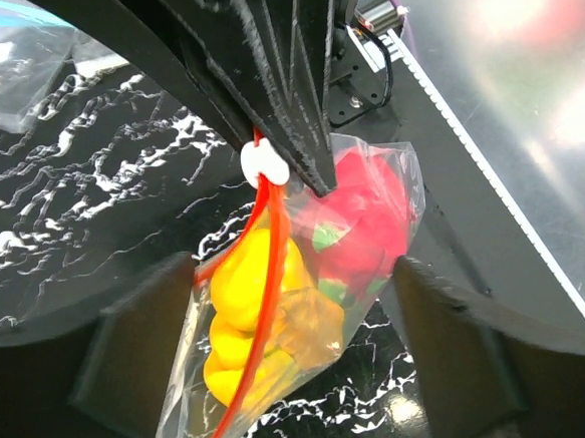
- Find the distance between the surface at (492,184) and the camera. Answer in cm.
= 39.6
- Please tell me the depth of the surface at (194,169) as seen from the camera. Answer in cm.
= 44.6
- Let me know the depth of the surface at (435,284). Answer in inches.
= 4.5
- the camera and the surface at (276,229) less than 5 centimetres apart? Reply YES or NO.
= NO
